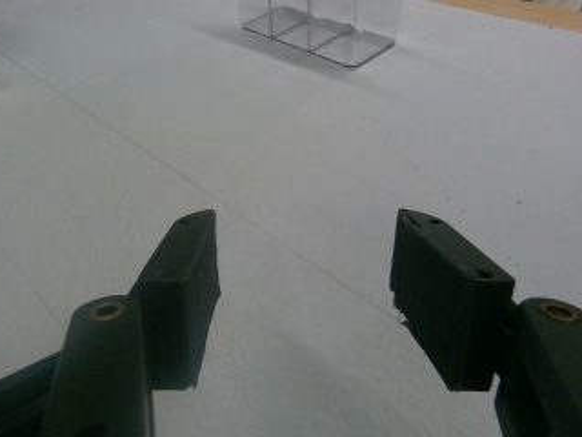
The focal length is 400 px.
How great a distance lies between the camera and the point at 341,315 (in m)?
0.17

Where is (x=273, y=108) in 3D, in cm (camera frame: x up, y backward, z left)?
(7.4, -26.6, 1.2)

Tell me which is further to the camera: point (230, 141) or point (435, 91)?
point (435, 91)

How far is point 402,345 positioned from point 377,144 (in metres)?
0.12

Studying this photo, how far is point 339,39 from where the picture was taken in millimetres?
288

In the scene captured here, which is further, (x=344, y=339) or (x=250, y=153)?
(x=250, y=153)

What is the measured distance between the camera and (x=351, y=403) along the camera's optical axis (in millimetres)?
142

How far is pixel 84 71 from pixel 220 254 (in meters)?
0.23

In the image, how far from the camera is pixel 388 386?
0.478 feet

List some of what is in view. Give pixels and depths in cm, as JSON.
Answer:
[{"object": "organiser", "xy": [322, 28], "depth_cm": 29.2}]

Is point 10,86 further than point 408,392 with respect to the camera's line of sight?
Yes

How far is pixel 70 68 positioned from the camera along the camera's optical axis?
1.042ft

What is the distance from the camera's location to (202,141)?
0.804 feet

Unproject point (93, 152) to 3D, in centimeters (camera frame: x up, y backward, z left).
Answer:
(4.2, -24.2, 12.4)

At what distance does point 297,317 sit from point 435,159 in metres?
0.12

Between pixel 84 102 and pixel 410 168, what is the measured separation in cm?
23.1

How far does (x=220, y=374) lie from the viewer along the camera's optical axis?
15.0cm

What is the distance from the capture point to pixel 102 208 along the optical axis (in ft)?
0.69
